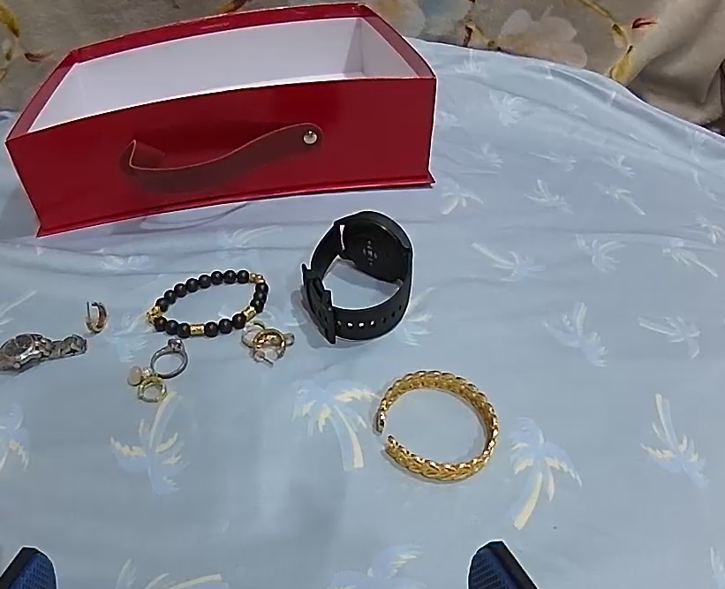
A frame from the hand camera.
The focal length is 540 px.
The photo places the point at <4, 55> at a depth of 569mm.
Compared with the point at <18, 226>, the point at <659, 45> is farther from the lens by 196mm.
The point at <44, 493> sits 209mm from the camera.
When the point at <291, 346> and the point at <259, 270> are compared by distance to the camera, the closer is the point at <291, 346>.
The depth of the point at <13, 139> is 339mm.
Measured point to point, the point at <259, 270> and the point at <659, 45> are 636mm apart.
